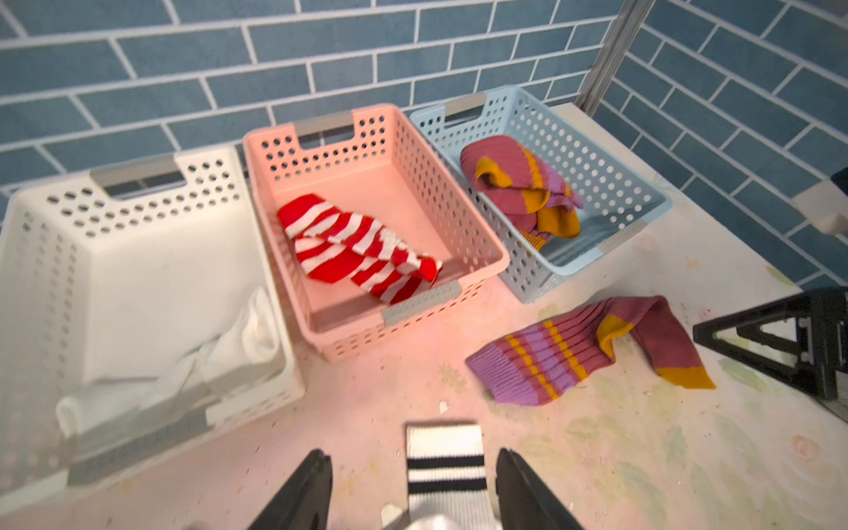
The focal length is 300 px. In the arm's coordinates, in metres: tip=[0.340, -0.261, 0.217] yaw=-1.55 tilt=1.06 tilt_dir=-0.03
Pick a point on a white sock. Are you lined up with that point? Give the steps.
White sock: pixel (444, 462)
Spot straight below the gripper: (391, 479)
Offset right in the image ~ 0.048 m
Offset up in the image ~ 0.012 m
Image right, in the arm's axes = (cos(yaw), sin(yaw)) = (cos(-1.55), sin(-1.55)) = (0.021, -1.000)
Image up, in the arm's axes = (-sin(yaw), cos(yaw)) = (1.000, 0.021)
Move = offset right * image right + offset up * image up = 0.048 * (0.021, -1.000) + 0.012 * (1.000, 0.021) = (0.013, -0.048) m
Goal = tip + move = (0.340, -0.261) + (0.013, -0.048) = (0.353, -0.309) m
Length of the move = sqrt(0.013**2 + (-0.048)**2) = 0.050 m
Lined up (within 0.02 m)? 0.050 >= 0.02, so no
